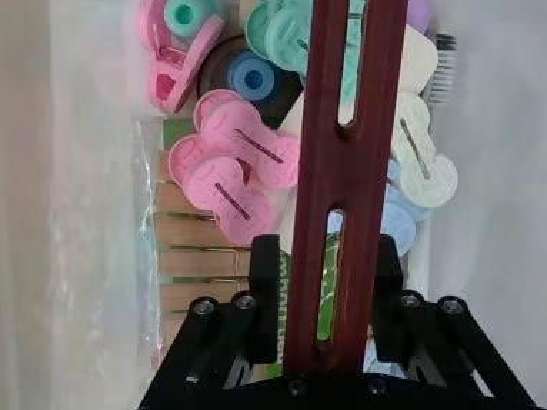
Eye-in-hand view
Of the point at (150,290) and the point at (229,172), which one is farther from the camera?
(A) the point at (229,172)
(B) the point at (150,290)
(B) the point at (150,290)
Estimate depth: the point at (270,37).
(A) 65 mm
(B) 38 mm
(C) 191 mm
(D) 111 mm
(C) 191 mm
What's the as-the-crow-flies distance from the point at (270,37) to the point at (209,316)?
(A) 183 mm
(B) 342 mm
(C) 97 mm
(C) 97 mm
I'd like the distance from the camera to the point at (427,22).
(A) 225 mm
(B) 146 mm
(A) 225 mm
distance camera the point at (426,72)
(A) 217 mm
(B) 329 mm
(A) 217 mm
